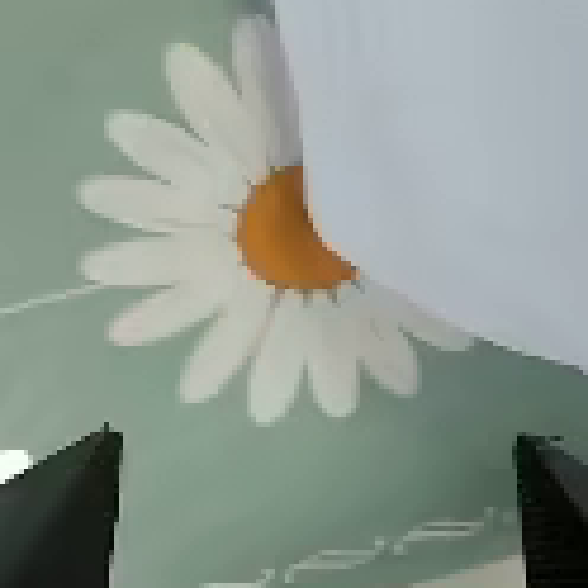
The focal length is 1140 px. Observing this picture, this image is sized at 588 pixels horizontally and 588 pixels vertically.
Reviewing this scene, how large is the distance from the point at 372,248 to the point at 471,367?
0.049m

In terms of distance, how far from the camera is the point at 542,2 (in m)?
0.286

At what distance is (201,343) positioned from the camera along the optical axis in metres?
0.315

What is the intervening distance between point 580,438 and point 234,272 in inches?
4.71

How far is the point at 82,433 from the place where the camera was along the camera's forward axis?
0.324 m

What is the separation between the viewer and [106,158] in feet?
0.954

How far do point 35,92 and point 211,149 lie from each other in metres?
0.045

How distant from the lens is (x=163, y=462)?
0.330 m

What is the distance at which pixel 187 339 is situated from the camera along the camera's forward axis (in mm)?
314

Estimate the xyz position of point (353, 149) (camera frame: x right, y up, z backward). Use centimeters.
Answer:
(1.5, 3.8, -29.7)

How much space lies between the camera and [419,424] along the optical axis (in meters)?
0.334

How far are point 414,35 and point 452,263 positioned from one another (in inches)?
2.51

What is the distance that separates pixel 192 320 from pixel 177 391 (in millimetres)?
23

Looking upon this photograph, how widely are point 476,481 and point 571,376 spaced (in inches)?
1.70

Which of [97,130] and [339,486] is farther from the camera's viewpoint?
[339,486]

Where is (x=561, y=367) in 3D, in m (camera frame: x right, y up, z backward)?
(0.079, -0.022, -0.332)

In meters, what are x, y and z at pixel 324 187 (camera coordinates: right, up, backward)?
(0.008, 0.028, -0.300)

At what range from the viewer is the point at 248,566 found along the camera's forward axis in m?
0.350

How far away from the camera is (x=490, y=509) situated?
35.1 cm

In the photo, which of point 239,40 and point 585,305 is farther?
point 585,305

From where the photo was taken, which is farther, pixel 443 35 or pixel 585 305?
pixel 585 305
